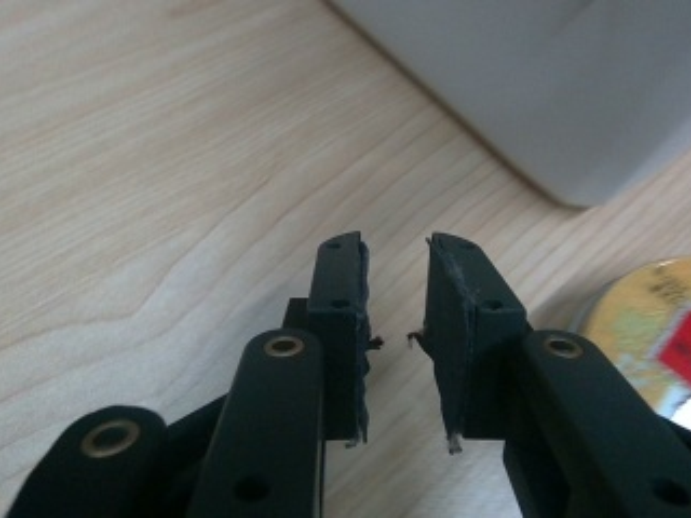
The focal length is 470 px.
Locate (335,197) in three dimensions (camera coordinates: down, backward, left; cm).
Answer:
(-2.0, -15.2, 0.3)

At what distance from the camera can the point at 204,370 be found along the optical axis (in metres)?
0.127

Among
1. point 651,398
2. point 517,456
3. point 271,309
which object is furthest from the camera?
point 271,309

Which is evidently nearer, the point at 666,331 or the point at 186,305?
the point at 666,331

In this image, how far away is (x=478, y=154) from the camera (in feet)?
0.531

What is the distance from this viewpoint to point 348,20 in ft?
0.627

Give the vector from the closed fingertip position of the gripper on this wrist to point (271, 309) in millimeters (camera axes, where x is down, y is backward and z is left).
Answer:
(8, -23, 33)

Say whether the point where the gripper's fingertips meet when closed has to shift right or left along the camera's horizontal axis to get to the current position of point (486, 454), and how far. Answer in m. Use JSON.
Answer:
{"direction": "right", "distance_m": 0.025}

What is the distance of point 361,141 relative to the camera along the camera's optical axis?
16.3cm

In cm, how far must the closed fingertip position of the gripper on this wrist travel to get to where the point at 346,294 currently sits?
3.3

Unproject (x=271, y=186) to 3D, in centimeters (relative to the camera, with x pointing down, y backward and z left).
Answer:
(-2.4, -15.4, 2.4)

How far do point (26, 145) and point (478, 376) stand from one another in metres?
0.164

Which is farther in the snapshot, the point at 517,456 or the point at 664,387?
the point at 664,387

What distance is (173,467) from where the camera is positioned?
6.1 cm

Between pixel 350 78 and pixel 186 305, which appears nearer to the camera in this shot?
pixel 186 305

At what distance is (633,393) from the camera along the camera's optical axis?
6.1 cm

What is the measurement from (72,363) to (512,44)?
0.150 metres

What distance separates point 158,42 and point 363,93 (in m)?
0.084

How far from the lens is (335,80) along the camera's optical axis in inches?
6.90

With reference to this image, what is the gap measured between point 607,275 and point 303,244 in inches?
3.71

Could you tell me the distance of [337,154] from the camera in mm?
160

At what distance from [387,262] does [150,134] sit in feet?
0.308

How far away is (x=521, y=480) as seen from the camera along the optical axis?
0.071 metres

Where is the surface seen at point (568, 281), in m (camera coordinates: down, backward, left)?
(0.007, -0.141, -0.068)

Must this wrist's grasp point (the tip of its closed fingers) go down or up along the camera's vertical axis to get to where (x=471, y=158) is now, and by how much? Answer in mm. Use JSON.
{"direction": "up", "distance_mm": 41}

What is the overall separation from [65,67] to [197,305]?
11.3cm

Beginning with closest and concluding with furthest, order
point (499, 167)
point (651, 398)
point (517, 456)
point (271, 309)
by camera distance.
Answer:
point (517, 456) → point (651, 398) → point (271, 309) → point (499, 167)
